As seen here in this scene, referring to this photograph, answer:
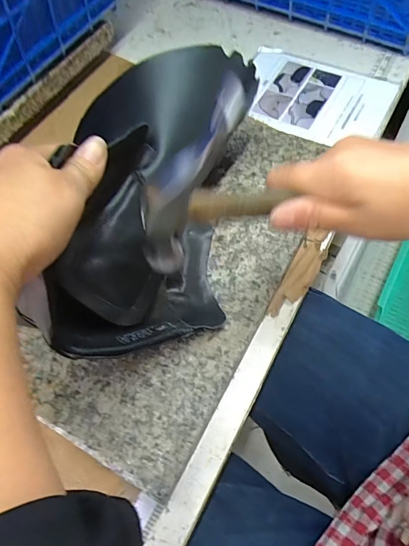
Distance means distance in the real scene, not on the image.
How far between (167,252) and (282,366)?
211 mm

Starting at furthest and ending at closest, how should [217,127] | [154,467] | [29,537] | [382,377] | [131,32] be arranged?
[131,32]
[382,377]
[154,467]
[217,127]
[29,537]

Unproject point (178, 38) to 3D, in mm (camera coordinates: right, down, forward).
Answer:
(-43, -384, 617)

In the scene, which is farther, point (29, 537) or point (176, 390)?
point (176, 390)

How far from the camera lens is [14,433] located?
14.0 centimetres

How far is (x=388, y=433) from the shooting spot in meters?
0.37

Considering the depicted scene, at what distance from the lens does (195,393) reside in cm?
31.3

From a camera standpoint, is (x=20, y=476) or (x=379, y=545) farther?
(x=379, y=545)

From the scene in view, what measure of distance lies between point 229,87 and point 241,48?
0.51 m

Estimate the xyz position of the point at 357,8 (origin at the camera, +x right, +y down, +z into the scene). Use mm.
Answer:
(217, -375, 535)

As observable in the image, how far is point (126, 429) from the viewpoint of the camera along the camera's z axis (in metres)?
0.30

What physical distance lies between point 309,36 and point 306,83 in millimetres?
120

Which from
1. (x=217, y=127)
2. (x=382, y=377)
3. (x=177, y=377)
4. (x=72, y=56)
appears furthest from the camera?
(x=72, y=56)

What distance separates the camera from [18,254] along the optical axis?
6.88 inches

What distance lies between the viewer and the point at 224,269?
0.37 m

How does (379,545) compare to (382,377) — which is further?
(382,377)

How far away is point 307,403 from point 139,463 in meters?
0.19

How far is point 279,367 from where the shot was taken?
1.335 ft

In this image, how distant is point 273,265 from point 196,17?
1.691 feet

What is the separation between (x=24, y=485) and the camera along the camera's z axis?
0.14 metres

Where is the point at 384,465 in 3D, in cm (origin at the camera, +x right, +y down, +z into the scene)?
(17.0, 18.3, 35.8)

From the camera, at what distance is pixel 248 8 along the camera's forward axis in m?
0.63

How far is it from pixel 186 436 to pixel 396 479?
21.1 cm
